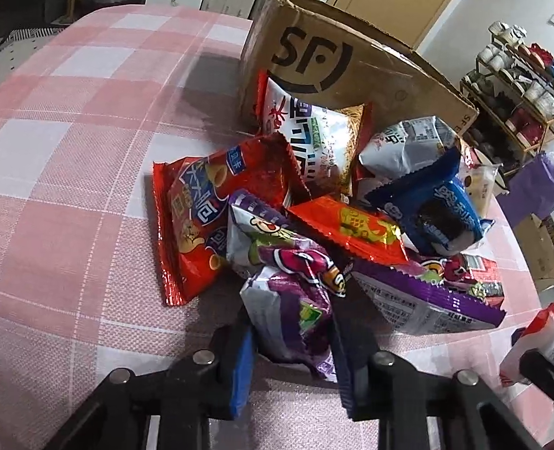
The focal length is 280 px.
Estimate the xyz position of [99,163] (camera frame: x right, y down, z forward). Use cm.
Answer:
(-14.2, -5.0, 19.1)

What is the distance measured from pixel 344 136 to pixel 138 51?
12.30 inches

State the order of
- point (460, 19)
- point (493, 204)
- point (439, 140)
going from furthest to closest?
point (460, 19)
point (493, 204)
point (439, 140)

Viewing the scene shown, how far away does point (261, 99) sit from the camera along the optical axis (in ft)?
0.690

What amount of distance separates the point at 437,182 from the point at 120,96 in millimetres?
299

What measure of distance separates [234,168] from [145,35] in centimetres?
38.3

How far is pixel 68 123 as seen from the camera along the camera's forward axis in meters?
0.199

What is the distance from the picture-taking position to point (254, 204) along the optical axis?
0.138 m

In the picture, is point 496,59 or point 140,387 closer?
point 140,387

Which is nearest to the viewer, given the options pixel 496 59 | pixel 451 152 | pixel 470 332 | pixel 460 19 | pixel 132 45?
pixel 451 152

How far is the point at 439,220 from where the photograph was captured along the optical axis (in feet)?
0.589

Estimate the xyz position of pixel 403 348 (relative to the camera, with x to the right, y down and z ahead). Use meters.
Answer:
(0.098, 0.097, 0.191)

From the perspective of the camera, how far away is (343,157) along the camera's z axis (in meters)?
0.204

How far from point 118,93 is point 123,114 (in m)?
0.041

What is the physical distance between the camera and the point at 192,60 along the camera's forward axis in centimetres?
32.0

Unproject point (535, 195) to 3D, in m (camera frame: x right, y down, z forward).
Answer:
(1.479, -0.185, 1.108)

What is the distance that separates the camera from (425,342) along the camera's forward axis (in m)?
0.201

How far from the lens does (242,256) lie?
0.436 feet

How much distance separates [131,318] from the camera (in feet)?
0.470

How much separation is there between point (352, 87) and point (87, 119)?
246mm

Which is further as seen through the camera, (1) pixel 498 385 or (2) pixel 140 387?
(1) pixel 498 385

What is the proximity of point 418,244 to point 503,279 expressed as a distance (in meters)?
0.242

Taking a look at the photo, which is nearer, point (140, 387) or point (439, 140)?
point (140, 387)
